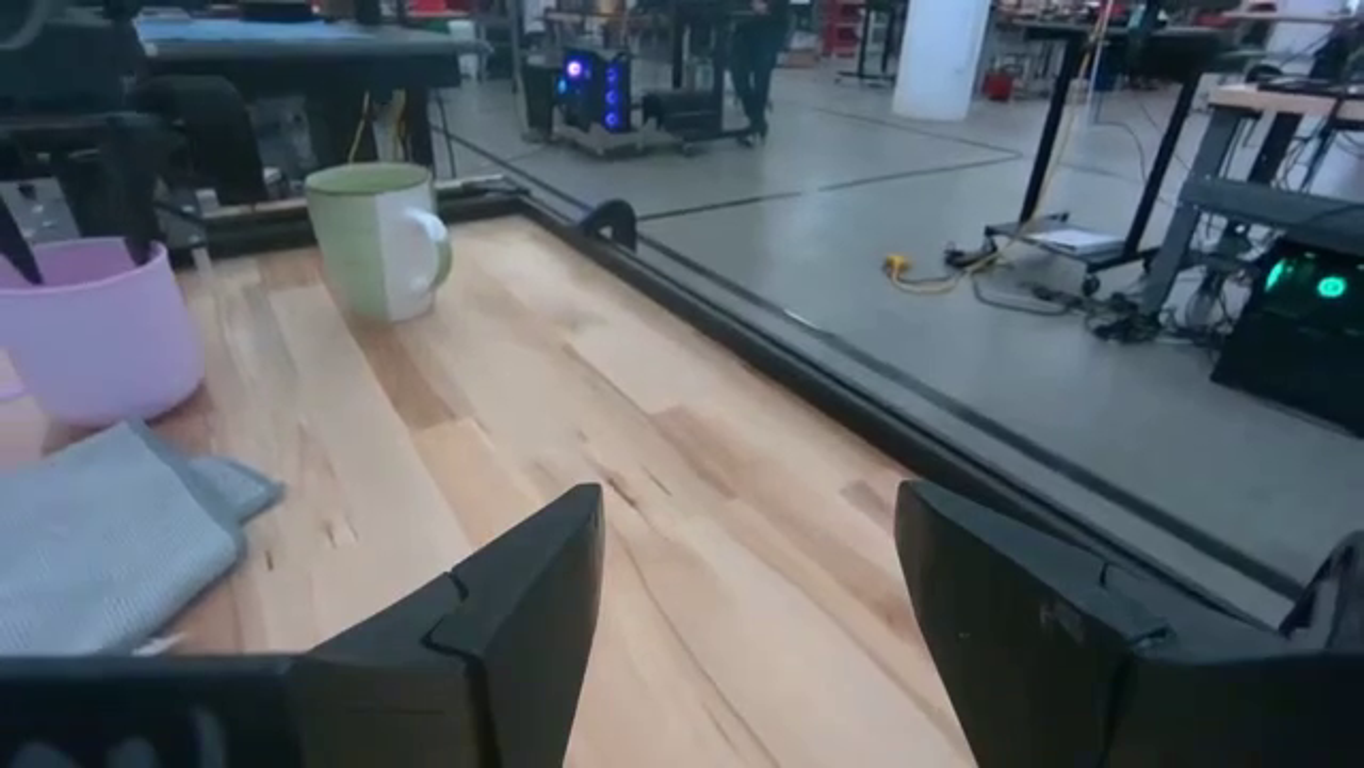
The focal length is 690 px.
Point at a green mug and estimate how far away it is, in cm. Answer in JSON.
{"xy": [380, 233], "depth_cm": 48.4}
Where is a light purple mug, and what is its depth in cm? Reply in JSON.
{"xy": [96, 327], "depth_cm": 35.9}
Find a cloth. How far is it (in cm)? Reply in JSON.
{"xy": [124, 513], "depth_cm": 32.0}
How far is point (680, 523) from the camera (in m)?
0.348
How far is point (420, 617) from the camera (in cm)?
6.4
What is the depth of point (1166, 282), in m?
2.601
